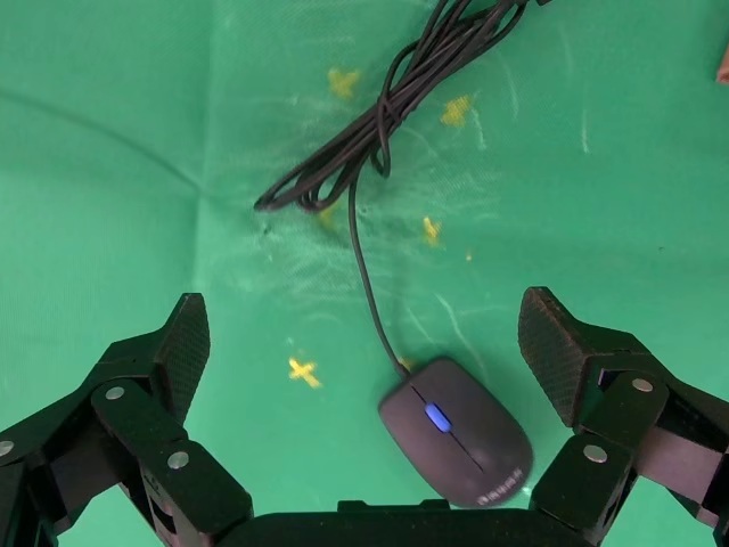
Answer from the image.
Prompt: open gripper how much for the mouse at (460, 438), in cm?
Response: about 6.3 centimetres

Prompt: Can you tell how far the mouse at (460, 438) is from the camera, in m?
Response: about 0.282 metres

